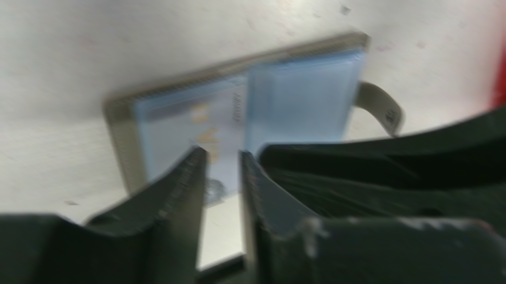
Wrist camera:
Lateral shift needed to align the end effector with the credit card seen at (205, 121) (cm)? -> left 1.0 centimetres
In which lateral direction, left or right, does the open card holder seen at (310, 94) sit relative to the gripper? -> right
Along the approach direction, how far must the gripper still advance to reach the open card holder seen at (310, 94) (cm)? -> 5.6 centimetres
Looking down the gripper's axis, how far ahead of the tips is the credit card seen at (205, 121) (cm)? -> 3.1 centimetres
